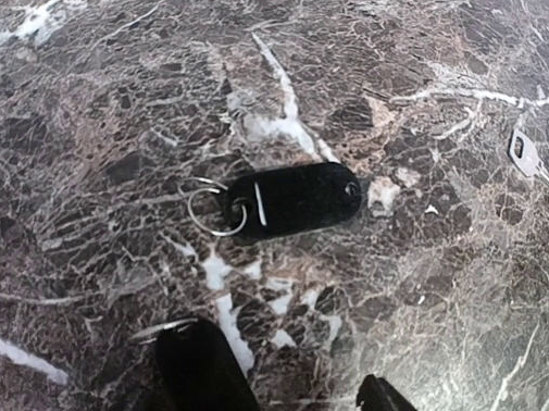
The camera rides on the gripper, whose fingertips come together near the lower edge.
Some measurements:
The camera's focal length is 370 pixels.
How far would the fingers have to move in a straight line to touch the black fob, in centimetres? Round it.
From the end effector fingertips to the black fob it is 6 centimeters.
